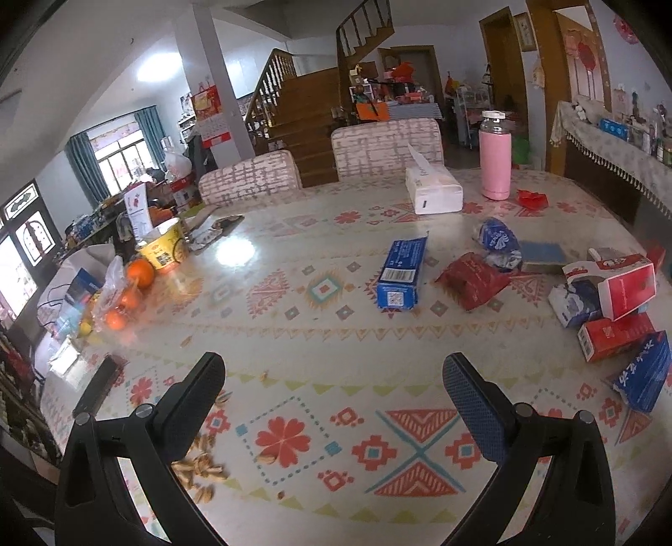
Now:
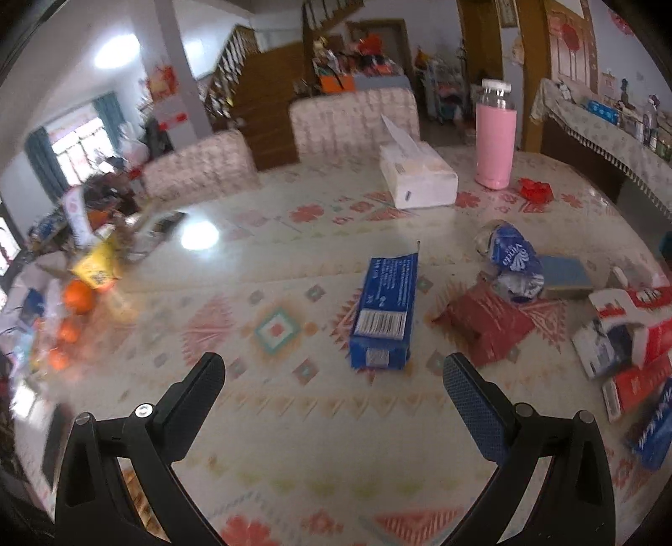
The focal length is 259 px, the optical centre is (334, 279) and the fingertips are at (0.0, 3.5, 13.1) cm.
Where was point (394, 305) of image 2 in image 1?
[407, 266]
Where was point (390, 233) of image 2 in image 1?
[410, 230]
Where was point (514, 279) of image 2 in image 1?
[499, 256]
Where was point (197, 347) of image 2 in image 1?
[261, 302]
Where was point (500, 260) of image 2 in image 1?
[487, 243]
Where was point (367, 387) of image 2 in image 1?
[388, 321]
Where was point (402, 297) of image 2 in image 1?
[413, 261]
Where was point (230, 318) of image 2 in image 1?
[288, 283]
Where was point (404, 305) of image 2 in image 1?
[414, 265]
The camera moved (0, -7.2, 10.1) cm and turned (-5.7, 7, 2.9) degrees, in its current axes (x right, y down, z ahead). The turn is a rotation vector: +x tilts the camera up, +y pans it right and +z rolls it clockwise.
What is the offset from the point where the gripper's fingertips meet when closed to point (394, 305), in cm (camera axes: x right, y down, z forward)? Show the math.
Same point in image 1: (407, 266)
Lens distortion: small
Corrected for the turn = (407, 266) rotated by (5.7, -7, -2.9) degrees = (373, 238)
Parallax in y = 238 - 305 = -67 px
Pixels from centre = 238 - 279 = -41 px
Depth = (focal length * move down - pixels from centre * move ahead) / parallax = (259 * (-7.2) - (-41) * 10.1) / (-67) = (-1864.8 - (-414.1)) / (-67) = -1450.7 / (-67) = 21.7 cm
Right of the camera ~ 5.1 cm
Down from the camera ~ 2.3 cm
Offset = (right, down, depth) - fingertips = (5.1, 2.3, 21.7) - (0.0, 3.5, 13.1) = (5.1, -1.2, 8.6) cm
Between the fingers? no
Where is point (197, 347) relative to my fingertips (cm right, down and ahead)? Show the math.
Same point in image 1: (261, 302)
Lens distortion: too large to triangulate
Depth by eye ~ 25.2 cm
Right of the camera ~ -15.3 cm
Down from the camera ~ 7.7 cm
Offset = (right, down, depth) - fingertips = (-15.3, 7.7, 25.2) - (0.0, 3.5, 13.1) = (-15.3, 4.2, 12.1) cm
Between the fingers? no
